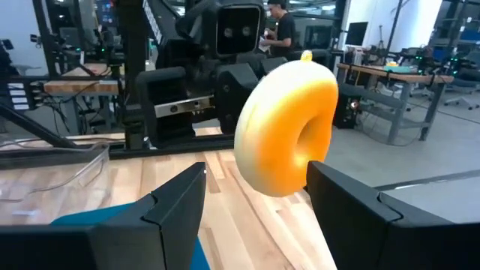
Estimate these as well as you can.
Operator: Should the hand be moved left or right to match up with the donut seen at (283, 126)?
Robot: right
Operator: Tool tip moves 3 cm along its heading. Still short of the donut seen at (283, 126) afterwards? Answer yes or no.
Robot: no
